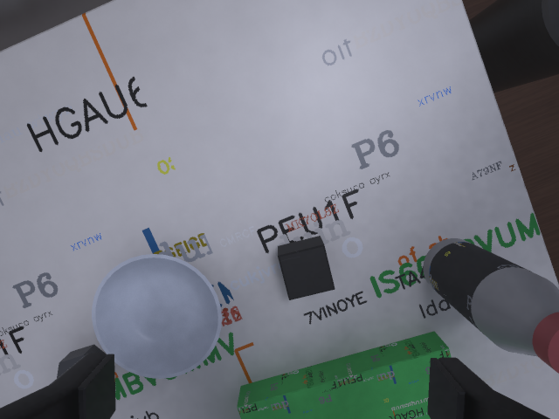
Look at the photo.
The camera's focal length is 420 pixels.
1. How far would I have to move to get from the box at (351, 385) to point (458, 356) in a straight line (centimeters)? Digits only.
10.6
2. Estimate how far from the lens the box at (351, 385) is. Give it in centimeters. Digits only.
33.8
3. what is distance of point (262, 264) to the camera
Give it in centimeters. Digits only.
35.9
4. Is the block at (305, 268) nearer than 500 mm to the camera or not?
Yes
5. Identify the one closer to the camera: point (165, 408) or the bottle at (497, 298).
bottle at (497, 298)
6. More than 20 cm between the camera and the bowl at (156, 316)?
Yes
